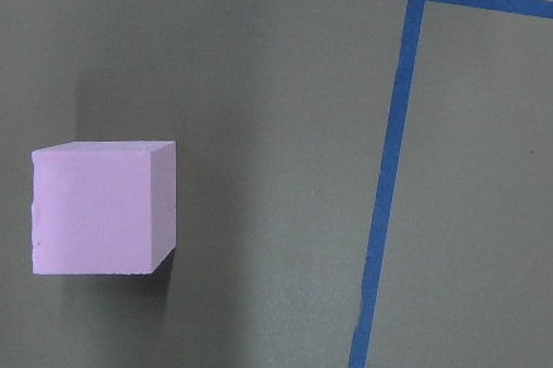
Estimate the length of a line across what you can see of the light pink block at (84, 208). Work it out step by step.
True size ≈ 7.6 cm
Opposite edges: (33, 208), (175, 208)
Size in the image = 175 - 33 = 142 px
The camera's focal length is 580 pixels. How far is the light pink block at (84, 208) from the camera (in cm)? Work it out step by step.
Depth = focal length * true size / size in the image = 580 * 7.6 / 142 = 31.0 cm
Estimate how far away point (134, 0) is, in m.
0.349
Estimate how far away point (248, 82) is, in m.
0.351
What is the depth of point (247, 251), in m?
0.357
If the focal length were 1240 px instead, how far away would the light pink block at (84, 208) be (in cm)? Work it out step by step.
Depth = focal length * true size / size in the image = 1240 * 7.6 / 142 = 66.4 cm
